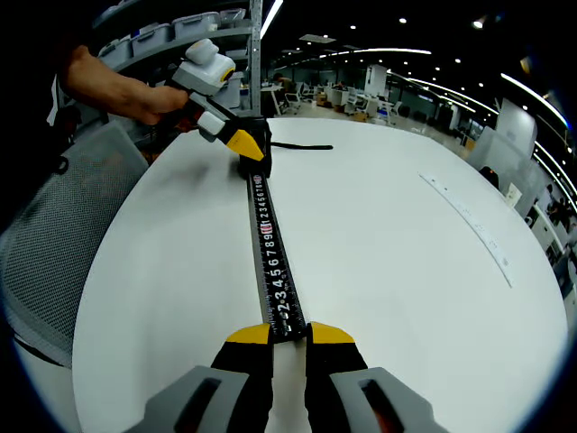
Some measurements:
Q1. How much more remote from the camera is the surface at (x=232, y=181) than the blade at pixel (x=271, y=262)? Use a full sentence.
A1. Taking the blade at pixel (x=271, y=262) as the reference, the surface at (x=232, y=181) is farther away by 0.113 metres.

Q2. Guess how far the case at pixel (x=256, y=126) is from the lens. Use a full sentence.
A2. The case at pixel (x=256, y=126) sits 0.235 metres from the camera.

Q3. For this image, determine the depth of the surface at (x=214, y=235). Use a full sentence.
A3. In this image, the depth of the surface at (x=214, y=235) is roughly 0.189 metres.

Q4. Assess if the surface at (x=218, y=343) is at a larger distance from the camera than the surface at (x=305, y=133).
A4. no

